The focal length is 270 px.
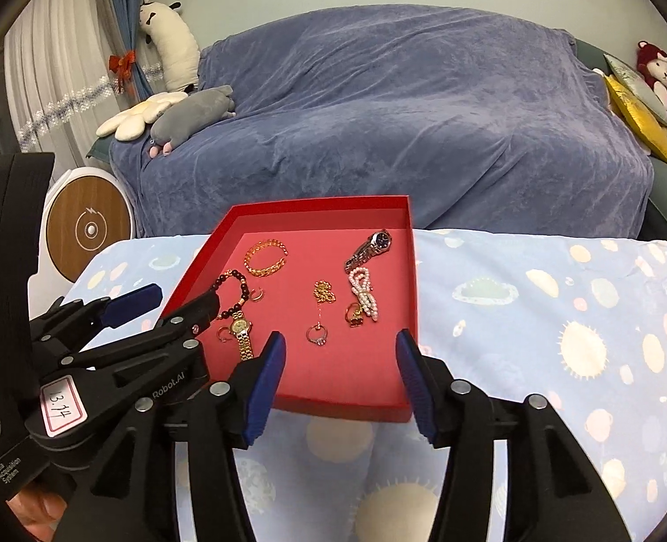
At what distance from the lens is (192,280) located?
281 millimetres

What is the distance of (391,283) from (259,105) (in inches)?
45.29

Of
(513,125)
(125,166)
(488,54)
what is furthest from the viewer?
(125,166)

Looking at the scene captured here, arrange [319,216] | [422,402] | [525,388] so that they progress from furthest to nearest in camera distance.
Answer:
[319,216] → [525,388] → [422,402]

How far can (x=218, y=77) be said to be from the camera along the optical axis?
110.9cm

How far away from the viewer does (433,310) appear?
244 millimetres

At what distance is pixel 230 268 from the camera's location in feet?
1.112

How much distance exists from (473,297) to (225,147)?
0.873m

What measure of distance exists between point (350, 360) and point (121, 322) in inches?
7.31

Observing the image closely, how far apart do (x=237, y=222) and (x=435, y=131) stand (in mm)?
578

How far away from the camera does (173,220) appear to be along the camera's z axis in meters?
0.985

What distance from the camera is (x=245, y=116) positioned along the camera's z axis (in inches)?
39.49

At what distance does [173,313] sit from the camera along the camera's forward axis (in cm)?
12.4

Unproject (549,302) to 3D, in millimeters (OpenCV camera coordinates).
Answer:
(227, 35, 219)

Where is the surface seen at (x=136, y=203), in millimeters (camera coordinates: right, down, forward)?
(-891, -297, 967)

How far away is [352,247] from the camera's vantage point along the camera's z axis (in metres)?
0.329

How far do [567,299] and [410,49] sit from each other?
3.560ft

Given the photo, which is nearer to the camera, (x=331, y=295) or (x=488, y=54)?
(x=331, y=295)

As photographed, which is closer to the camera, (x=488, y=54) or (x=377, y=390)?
(x=377, y=390)

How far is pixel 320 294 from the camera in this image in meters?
0.287

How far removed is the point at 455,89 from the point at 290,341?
105.3 centimetres

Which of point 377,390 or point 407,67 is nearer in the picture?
point 377,390

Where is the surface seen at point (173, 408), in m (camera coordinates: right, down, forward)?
(-0.053, 0.046, 0.070)
